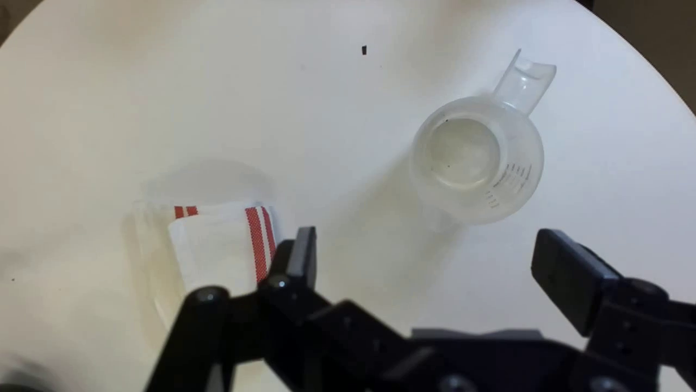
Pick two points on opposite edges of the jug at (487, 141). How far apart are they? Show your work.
Actual size ≈ 10.2 cm
Edge pixels: (417, 132), (542, 149)
Size in pixels = sqrt((542 - 417)^2 + (149 - 132)^2) = 126 px
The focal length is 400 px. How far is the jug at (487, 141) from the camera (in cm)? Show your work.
Distance from the camera = focal length * actual size / size in pixels = 400 * 10.2 / 126 = 32.4 cm
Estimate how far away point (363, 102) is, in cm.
35.3
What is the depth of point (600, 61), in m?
0.309
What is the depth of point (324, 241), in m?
0.385
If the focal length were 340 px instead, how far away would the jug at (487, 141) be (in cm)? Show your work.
Distance from the camera = focal length * actual size / size in pixels = 340 * 10.2 / 126 = 27.5 cm
